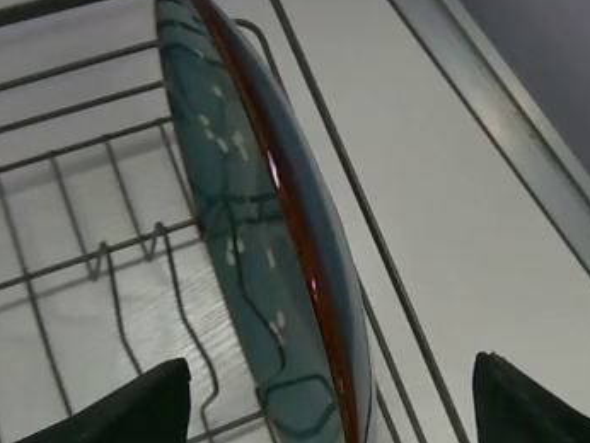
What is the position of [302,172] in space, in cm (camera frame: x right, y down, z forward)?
(0.2, -1.1, 16.6)

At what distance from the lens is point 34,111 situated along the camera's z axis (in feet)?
1.33

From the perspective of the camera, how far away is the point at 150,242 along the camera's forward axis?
1.247ft

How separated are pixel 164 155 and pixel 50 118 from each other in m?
0.07

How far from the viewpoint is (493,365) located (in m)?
0.13

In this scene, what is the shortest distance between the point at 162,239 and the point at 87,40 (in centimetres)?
13.3

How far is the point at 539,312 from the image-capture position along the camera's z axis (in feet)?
1.25

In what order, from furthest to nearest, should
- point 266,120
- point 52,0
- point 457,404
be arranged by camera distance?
point 457,404, point 52,0, point 266,120

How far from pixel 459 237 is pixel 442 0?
0.527ft

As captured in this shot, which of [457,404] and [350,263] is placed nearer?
[350,263]

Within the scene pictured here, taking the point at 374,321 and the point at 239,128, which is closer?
the point at 239,128

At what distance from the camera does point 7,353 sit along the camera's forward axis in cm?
36.0

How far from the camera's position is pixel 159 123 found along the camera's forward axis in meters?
0.40

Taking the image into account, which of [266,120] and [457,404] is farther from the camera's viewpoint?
[457,404]

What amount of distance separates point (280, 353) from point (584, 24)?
0.876ft

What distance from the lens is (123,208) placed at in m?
0.39

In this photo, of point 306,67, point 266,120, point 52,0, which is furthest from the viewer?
point 306,67

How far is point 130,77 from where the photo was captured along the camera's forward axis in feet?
1.36

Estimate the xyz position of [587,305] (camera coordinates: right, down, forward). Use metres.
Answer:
(0.174, 0.050, 0.385)

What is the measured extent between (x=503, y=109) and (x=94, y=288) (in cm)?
26.8

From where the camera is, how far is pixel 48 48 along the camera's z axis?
419 millimetres

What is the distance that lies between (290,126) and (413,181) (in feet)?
0.80

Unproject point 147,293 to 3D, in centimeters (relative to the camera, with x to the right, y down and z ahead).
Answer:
(-8.0, 4.0, 37.4)
